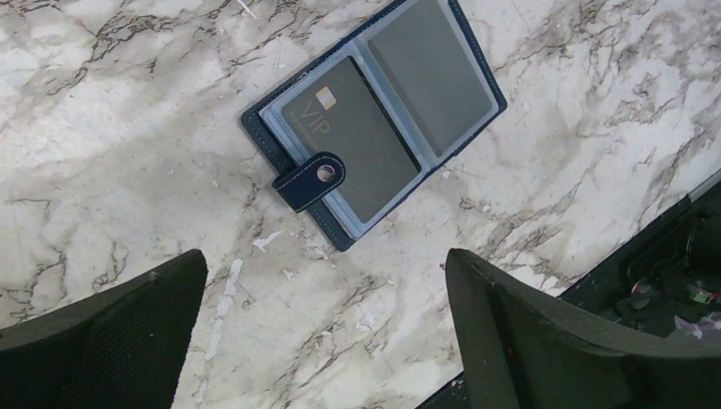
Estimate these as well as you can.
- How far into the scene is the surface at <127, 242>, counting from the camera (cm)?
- 22.3 cm
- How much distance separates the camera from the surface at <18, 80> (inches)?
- 7.5 in
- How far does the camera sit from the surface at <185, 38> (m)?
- 0.218 m
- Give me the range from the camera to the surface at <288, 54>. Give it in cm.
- 24.2 cm
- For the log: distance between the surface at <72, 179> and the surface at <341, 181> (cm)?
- 13.5 cm
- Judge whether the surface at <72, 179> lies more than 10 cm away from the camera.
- yes
